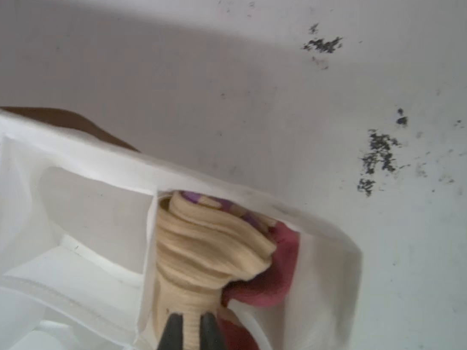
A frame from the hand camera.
the tan sock at <204, 250> offset left or right: 0.8cm to the right
the tan sock at <204, 250> distance to camera: 13.4cm
